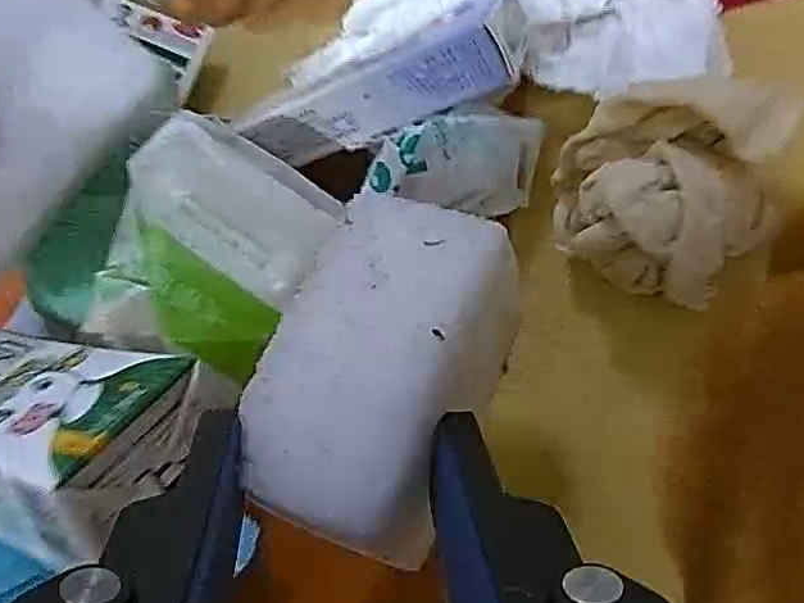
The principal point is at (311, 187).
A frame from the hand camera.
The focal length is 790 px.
Input: Report the vector from the camera to the white tissue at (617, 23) as three numbers in centimeters, with axes x right, y down, z forward.
Output: (8.7, -6.3, 21.6)
